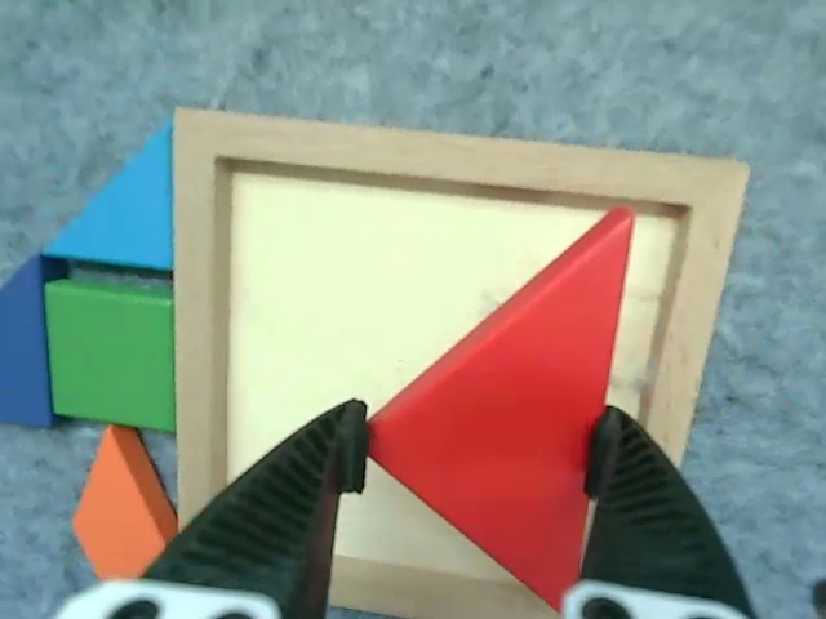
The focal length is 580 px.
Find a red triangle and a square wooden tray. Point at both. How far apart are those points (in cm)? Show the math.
Red triangle: pixel (529, 361), depth: about 11.3 cm
Square wooden tray: pixel (453, 146), depth: about 12.1 cm
Gap across the image: about 4.6 cm
Depth gap = 12.1 - 11.3 = 0.8 cm
Straight-line distance = sqrt(gap across the image^2 + depth gap^2) = sqrt(4.6^2 + 0.8^2) = 4.7 cm
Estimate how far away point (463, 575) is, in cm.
15.0
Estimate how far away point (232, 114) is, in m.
0.124
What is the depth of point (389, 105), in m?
0.129
